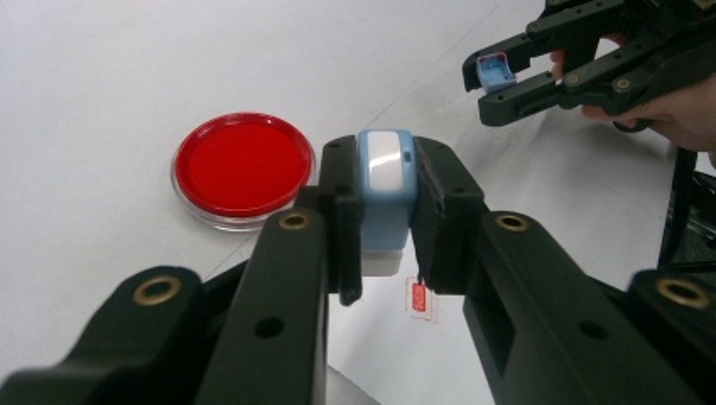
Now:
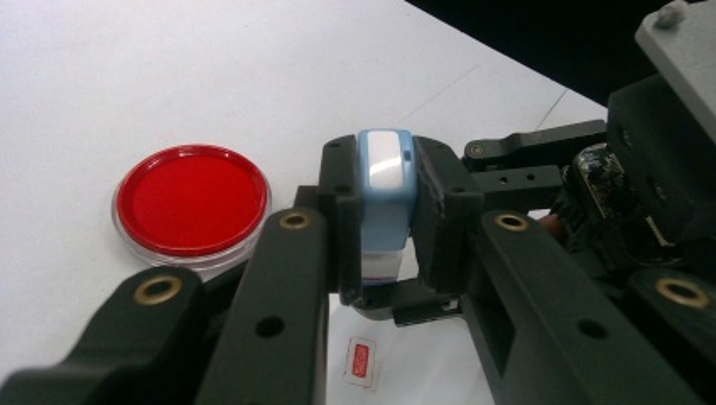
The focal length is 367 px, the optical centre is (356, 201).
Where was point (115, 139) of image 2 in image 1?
[159, 114]
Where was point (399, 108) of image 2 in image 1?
[424, 59]
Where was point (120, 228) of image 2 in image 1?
[179, 192]
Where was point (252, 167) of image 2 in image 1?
[294, 131]
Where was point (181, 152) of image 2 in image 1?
[228, 121]
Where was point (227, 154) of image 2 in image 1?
[269, 120]
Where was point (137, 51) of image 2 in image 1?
[162, 28]
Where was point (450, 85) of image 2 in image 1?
[472, 30]
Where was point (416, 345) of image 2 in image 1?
hidden
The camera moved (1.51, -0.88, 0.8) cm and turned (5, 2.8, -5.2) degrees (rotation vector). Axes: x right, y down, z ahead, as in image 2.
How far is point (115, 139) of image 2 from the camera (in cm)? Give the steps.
Same point in image 1: (159, 114)
Lens distortion: small
With the camera's turn undone = (159, 114) rotated by (-5, -2.8, 5.2) degrees = (147, 127)
Parallax in x = 147 - 115 = 32 px
Pixels from centre = 147 - 356 = -209 px
Depth = (focal length · move right - pixels from centre · move ahead) / parallax = (367 · 1.51 - (-209) · 0.8) / 32 = (554.17 - (-167.2)) / 32 = 721.37 / 32 = 22.5 cm
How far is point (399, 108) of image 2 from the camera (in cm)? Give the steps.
Same point in image 1: (424, 59)
Lens distortion: small
With the camera's turn undone = (424, 59) rotated by (-5, -2.8, 5.2) degrees = (415, 101)
Parallax in x = 415 - 399 = 16 px
Pixels from centre = 415 - 356 = 59 px
Depth = (focal length · move right - pixels from centre · move ahead) / parallax = (367 · 1.51 - 59 · 0.8) / 16 = (554.17 - 47.2) / 16 = 506.97 / 16 = 31.7 cm
